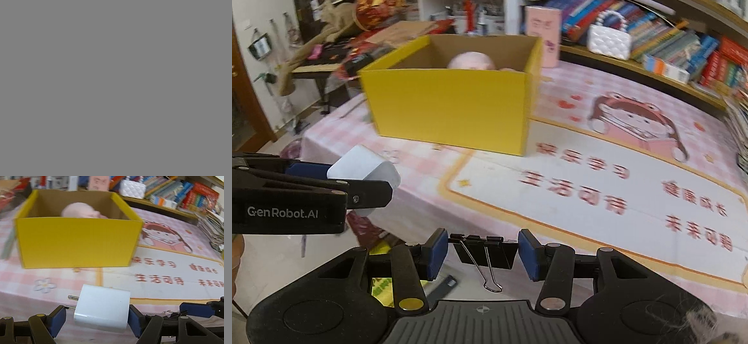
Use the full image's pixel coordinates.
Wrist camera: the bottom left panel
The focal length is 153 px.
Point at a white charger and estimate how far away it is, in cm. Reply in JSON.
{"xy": [102, 310], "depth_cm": 13.2}
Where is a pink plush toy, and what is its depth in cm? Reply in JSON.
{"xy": [84, 210], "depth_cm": 32.8}
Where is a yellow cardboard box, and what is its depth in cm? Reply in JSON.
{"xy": [76, 240], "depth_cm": 27.4}
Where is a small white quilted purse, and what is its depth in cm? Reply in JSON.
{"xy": [132, 188], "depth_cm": 65.3}
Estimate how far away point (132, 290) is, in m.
0.300
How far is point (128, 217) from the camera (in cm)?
32.8
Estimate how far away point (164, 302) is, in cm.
28.8
